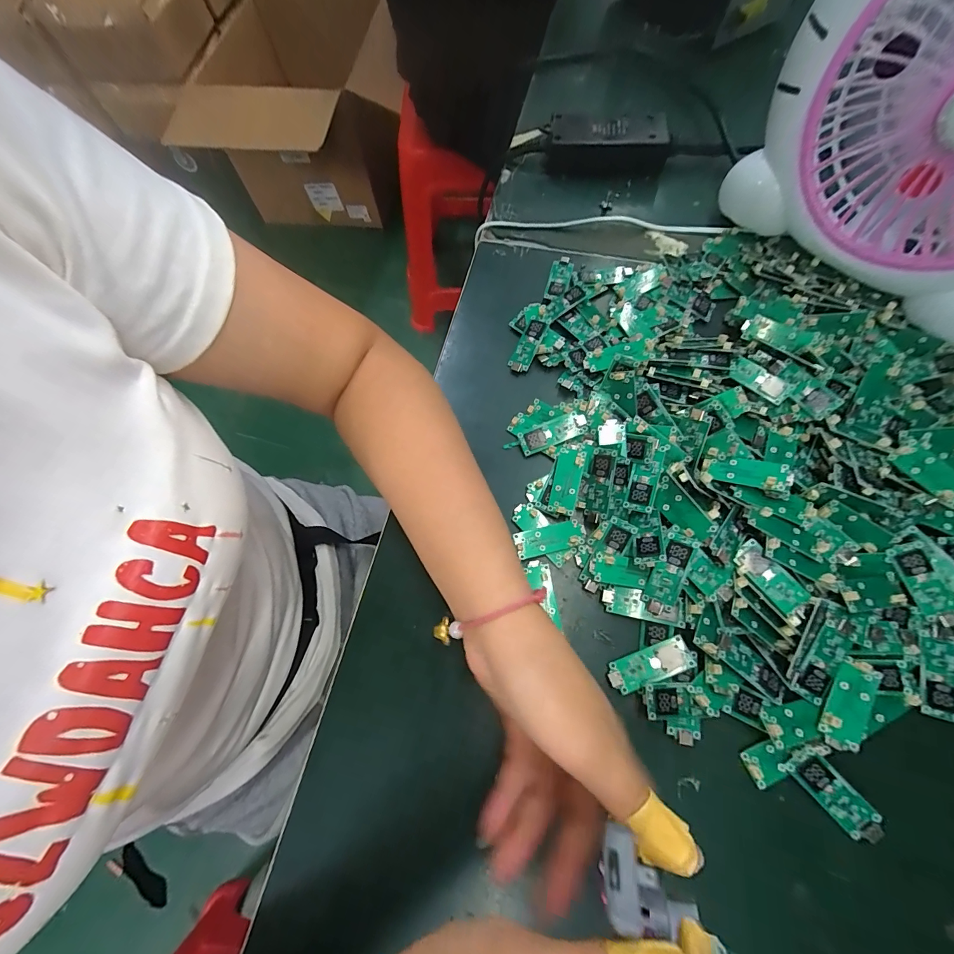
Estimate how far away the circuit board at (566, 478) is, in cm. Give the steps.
Edges: (574, 448), (558, 514)
Real size ≈ 4.9 cm
Size in pixels = √((574 − 558)² + (514 − 448)²) = 68 px
Focal length ≈ 400 px
Distance from the camera = focal length × real size / size in pixels = 400 × 4.9 / 68 = 28.8 cm
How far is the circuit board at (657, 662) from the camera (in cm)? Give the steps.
Edges: (609, 683), (692, 651)
Real size ≈ 5.4 cm
Size in pixels = √((692 − 609)² + (683 − 651)²) = 89 px
Distance from the camera = focal length × real size / size in pixels = 400 × 5.4 / 89 = 24.3 cm
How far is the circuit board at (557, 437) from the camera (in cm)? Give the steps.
Edges: (521, 448), (586, 418)
Real size ≈ 5.5 cm
Size in pixels = √((586 − 521)² + (448 − 418)²) = 72 px
Distance from the camera = focal length × real size / size in pixels = 400 × 5.5 / 72 = 30.6 cm
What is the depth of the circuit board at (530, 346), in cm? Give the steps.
Edges: (540, 320), (515, 373)
Real size ≈ 4.8 cm
Size in pixels = √((540 − 515)² + (373 − 320)²) = 59 px
Distance from the camera = focal length × real size / size in pixels = 400 × 4.8 / 59 = 32.5 cm
